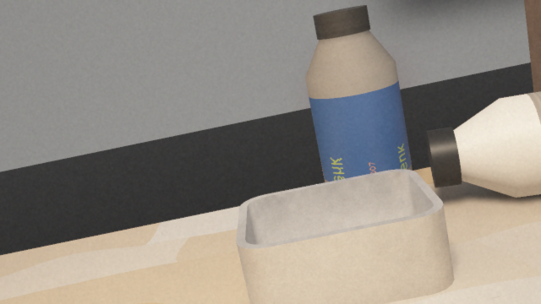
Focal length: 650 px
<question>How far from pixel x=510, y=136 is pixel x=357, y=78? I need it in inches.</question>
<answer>3 inches</answer>
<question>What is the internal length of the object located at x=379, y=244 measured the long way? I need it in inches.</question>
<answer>3 inches</answer>
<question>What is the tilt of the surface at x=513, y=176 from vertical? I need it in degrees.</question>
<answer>18 deg</answer>
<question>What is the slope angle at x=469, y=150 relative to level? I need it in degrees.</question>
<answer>70 deg</answer>
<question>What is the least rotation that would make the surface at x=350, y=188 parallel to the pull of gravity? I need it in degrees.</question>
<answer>0 deg</answer>
